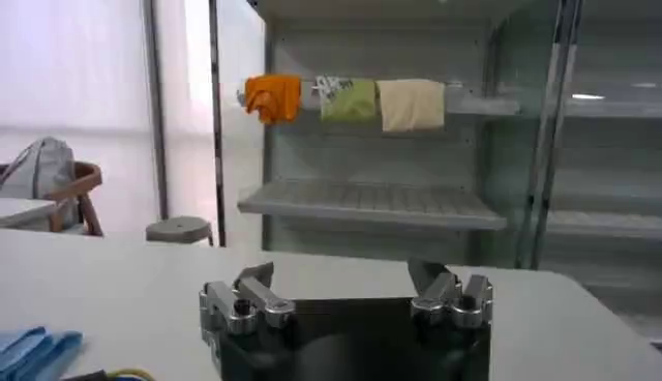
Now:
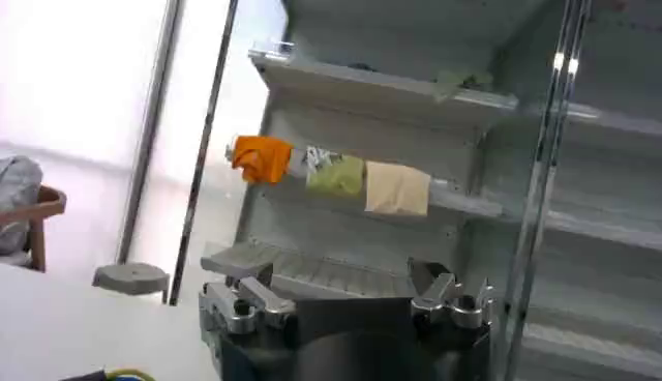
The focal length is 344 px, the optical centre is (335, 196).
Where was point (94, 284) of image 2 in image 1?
[148, 239]
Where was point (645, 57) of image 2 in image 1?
out of view
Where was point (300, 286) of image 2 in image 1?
[332, 211]
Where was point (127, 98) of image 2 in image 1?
[125, 59]
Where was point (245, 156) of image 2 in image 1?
[258, 98]
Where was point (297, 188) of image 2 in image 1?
[313, 121]
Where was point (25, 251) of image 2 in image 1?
[81, 221]
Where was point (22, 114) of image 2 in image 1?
[32, 95]
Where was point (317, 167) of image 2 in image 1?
[329, 96]
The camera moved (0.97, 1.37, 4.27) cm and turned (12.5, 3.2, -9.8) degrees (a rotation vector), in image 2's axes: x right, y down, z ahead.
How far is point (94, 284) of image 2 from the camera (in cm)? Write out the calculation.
Same point in image 1: (148, 239)
Lens distortion: small
Corrected for the turn = (148, 239) rotated by (-12.5, -3.2, 9.8) degrees = (102, 283)
Disparity in x = 102 - 94 = 8 px, too small to triangulate
Estimated depth ≈ 146.1 cm
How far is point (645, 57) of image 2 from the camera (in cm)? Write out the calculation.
Same point in image 1: out of view, so can't triangulate
Estimated depth ≈ 116.6 cm
